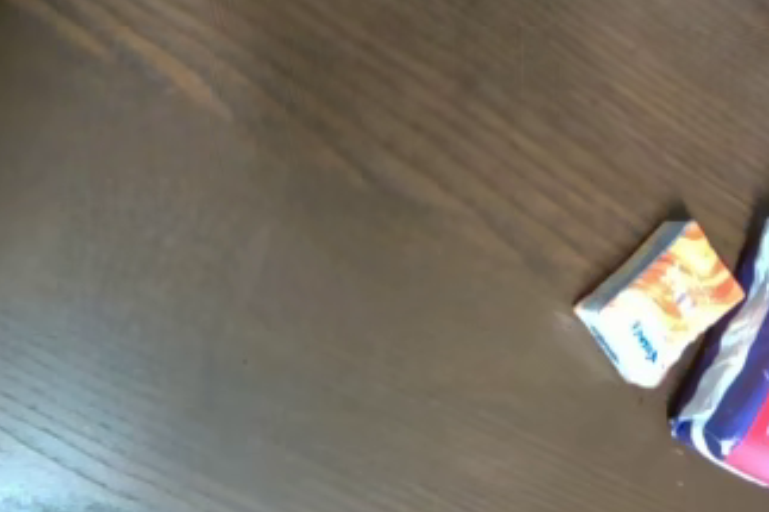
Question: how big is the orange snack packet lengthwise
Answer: 7.3 cm

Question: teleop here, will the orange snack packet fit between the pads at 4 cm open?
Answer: nope

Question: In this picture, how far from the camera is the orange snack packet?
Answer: 38.4 cm

